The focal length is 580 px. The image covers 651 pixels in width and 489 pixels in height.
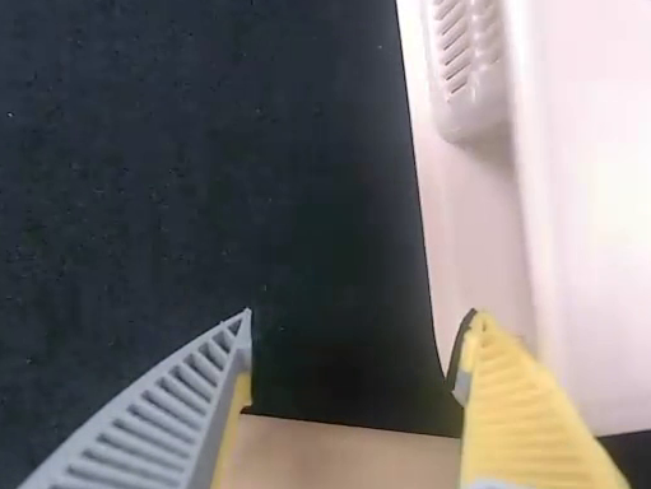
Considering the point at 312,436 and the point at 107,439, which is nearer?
the point at 107,439

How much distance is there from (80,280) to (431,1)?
0.131m

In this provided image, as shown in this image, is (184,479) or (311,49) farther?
(311,49)

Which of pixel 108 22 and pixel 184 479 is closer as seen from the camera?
pixel 184 479

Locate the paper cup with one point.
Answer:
(345,487)

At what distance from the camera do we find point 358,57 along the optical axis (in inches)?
6.80

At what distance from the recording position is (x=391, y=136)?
6.90 inches

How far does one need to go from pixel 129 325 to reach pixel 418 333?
8.7cm

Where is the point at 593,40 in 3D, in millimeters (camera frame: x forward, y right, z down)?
(120, 55, -42)

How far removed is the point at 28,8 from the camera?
16.9 cm

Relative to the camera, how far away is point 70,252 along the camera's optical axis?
172mm

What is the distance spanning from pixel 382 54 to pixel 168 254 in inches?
3.45

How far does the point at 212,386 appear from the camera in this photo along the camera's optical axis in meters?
0.106

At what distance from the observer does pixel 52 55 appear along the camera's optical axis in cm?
17.0

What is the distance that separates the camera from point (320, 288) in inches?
6.93

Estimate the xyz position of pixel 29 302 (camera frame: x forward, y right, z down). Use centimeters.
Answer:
(17.3, -8.8, 1.7)

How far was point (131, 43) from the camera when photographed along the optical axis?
0.557 feet

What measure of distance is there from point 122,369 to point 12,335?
3.5 centimetres
